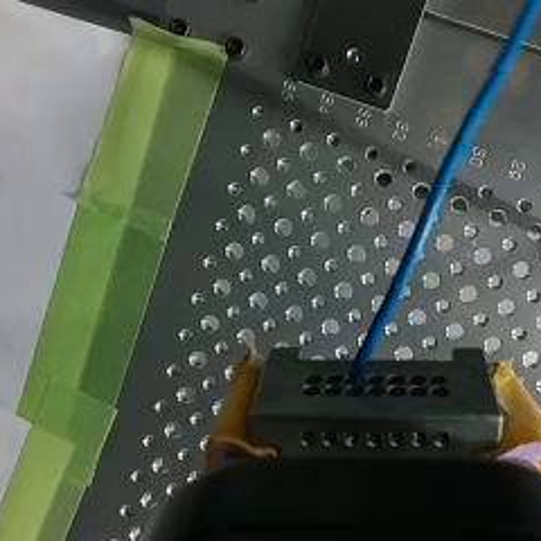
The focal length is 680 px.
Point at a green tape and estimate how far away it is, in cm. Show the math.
Pixel: (172, 71)
Opposite edges: (57, 277), (145, 304)
Span in pixels = √((145 - 57)² + (304 - 277)²) = 92 px
True span ≈ 4.9 cm
Depth = focal length × true span / span in pixels = 680 × 4.9 / 92 = 36.2 cm
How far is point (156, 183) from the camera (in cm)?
34.8
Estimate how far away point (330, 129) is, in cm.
33.8
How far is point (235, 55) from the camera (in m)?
0.339
